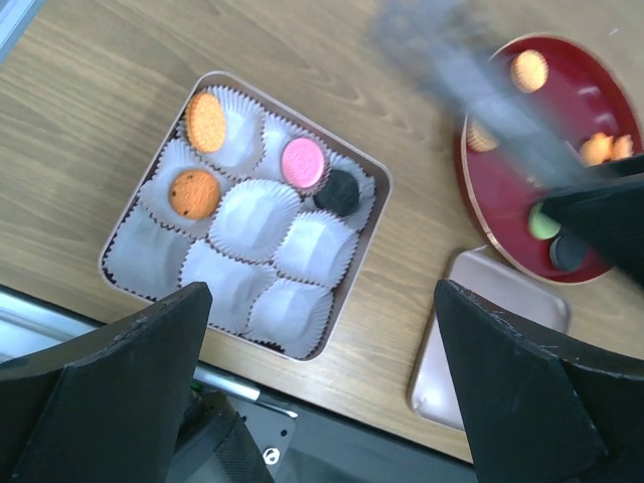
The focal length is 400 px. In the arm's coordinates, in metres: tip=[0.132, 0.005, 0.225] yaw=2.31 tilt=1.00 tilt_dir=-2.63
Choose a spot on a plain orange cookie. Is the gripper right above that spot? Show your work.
Plain orange cookie: pixel (195, 186)
Spot straight below the gripper: (250, 283)
Error right in the image ≈ -0.044 m
Error up in the image ≈ 0.079 m
Image right, in the arm's axes = (cos(yaw), sin(yaw)) = (cos(2.31), sin(2.31)) = (-0.674, 0.739)
Image up, in the arm's axes = (-sin(yaw), cos(yaw)) = (-0.739, -0.674)
Move = error right * image right + error up * image up = -0.044 * (-0.674, 0.739) + 0.079 * (-0.739, -0.674) = (-0.029, -0.086) m
Goal = tip + move = (0.132, 0.005) + (-0.029, -0.086) = (0.103, -0.081) m
Distance to move = sqrt((-0.029)^2 + (-0.086)^2) = 0.091 m
Lined up (within 0.02 m)? 0.091 >= 0.02, so no
